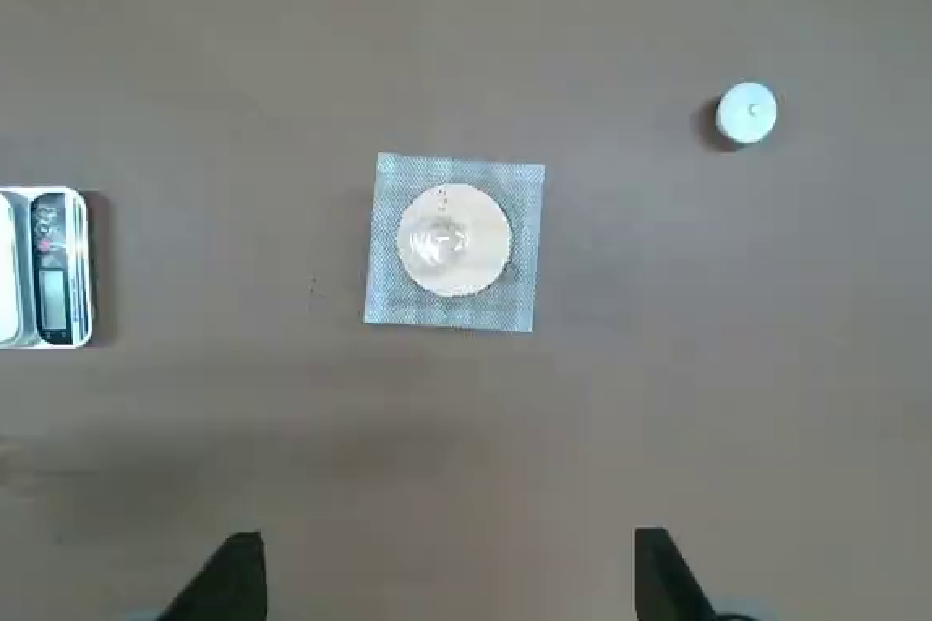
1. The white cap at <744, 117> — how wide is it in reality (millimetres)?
around 52 millimetres
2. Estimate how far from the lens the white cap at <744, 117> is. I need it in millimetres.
around 547 millimetres
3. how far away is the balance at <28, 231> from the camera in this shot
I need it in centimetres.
around 56.9 centimetres
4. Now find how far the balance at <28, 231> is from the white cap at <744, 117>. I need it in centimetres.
around 65.3 centimetres
